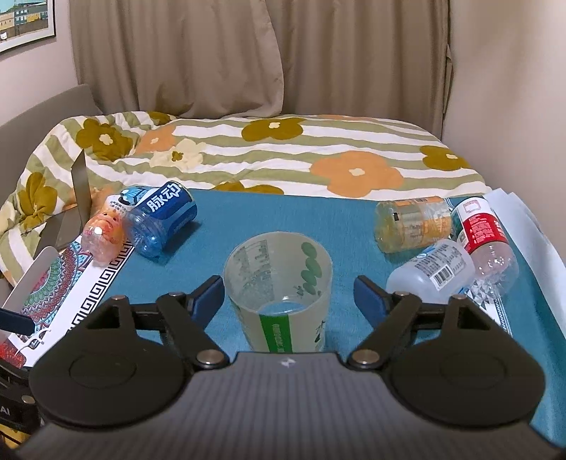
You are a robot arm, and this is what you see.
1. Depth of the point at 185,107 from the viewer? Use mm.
I'd estimate 1412 millimeters.
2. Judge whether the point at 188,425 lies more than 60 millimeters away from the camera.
No.
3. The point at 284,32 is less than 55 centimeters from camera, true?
No.
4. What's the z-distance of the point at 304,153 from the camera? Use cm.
Close to 89.0 centimeters.
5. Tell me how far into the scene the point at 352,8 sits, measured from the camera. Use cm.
About 94.1 centimeters.
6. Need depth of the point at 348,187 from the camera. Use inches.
Its depth is about 28.8 inches.
